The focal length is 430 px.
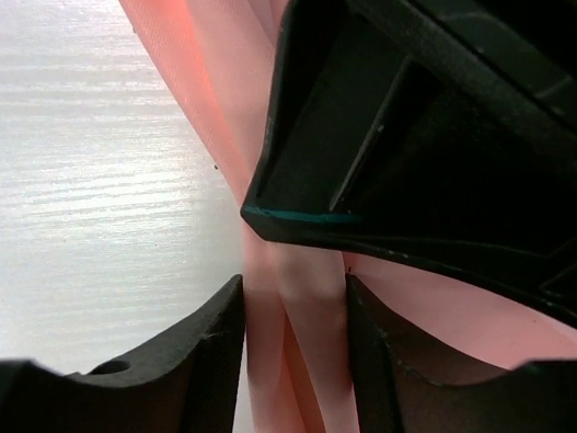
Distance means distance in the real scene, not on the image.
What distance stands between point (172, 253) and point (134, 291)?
0.78 inches

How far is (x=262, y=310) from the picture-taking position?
141 mm

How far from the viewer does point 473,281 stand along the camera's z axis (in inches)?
2.99

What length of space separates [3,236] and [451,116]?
14.3 cm

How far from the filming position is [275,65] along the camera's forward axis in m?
0.08

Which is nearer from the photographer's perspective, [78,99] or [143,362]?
[143,362]

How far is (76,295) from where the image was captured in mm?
150

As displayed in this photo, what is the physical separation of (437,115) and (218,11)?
7.2 centimetres

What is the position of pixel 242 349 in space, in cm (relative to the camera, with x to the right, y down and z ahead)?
(-1.5, 4.4, 14.2)

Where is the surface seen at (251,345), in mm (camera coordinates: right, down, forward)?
(-13, 44, 145)

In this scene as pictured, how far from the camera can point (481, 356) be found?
0.16 meters

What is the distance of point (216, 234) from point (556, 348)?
0.14m

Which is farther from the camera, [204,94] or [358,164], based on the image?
[204,94]

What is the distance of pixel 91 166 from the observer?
5.42 inches

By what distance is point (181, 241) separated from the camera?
0.15m

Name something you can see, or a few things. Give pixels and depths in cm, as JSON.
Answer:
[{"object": "napkin", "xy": [203, 60], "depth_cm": 12.2}]

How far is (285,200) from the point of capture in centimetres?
10.9
